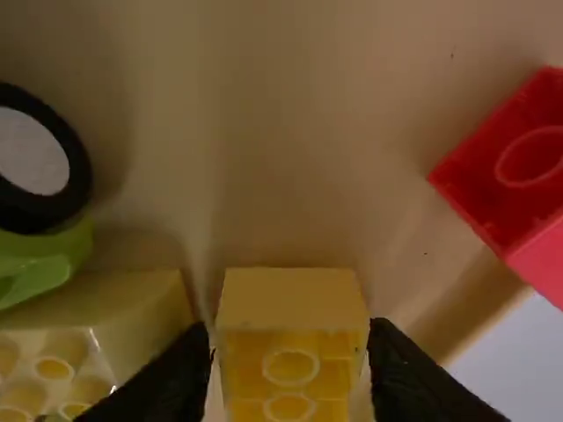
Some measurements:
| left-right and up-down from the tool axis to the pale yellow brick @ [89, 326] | 4.0 centimeters to the left; 2.3 centimeters up |
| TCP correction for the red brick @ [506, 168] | 3.7 centimeters to the right; 5.4 centimeters up |
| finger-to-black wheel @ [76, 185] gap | 6.5 centimeters |
